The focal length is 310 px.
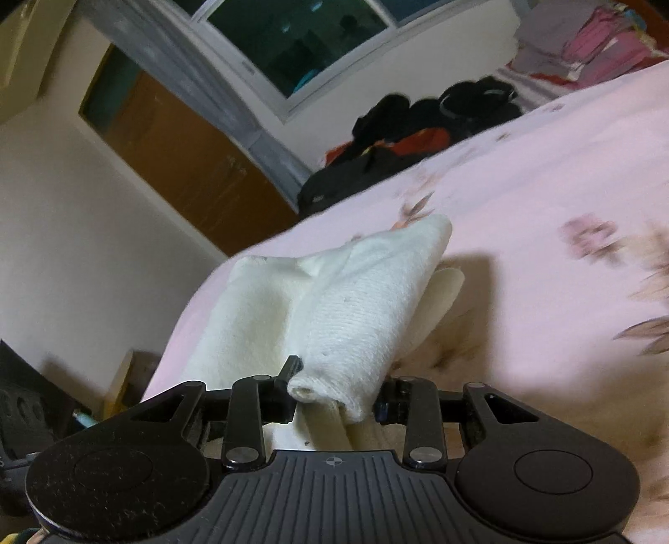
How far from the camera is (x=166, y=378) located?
1.706 feet

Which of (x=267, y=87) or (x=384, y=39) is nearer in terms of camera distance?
(x=384, y=39)

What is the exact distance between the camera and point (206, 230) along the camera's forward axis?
7.935 ft

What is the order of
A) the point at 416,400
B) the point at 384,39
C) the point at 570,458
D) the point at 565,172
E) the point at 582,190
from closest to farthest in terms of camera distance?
the point at 570,458
the point at 416,400
the point at 582,190
the point at 565,172
the point at 384,39

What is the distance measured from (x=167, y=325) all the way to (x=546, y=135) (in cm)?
233.1

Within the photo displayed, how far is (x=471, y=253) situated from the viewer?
0.858 ft

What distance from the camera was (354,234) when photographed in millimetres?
412

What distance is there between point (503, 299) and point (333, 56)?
1.85m

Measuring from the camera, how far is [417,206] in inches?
14.14

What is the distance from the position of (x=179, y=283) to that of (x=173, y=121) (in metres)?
1.23

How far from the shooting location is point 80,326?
1.47 metres

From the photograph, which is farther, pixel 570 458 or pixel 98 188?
pixel 98 188

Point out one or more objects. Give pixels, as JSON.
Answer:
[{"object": "window", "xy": [301, 46]}]

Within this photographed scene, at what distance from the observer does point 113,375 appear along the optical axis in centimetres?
156.6

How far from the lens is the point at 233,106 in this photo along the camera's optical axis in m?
1.56

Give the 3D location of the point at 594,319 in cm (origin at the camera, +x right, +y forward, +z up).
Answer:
(17.2, 15.1, -2.0)

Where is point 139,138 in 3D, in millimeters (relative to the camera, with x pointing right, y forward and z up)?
(-1473, 1841, 1144)

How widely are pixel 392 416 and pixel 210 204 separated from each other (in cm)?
243.6
